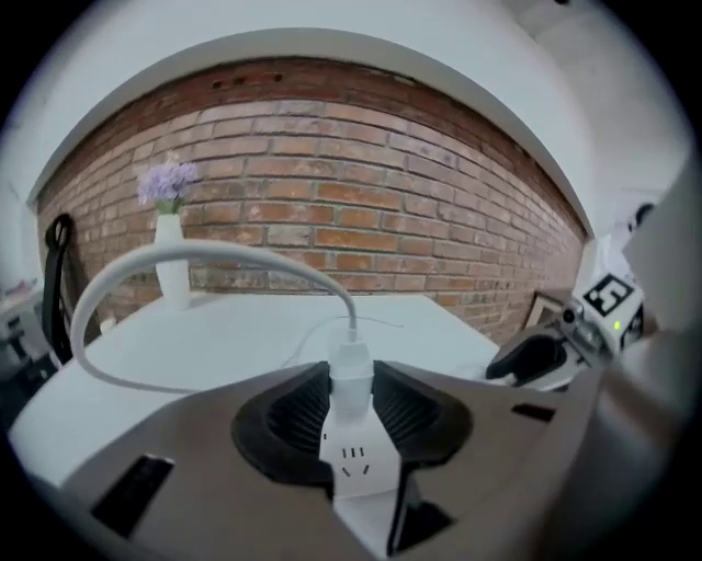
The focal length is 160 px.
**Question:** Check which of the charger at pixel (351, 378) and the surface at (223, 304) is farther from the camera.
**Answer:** the surface at (223, 304)

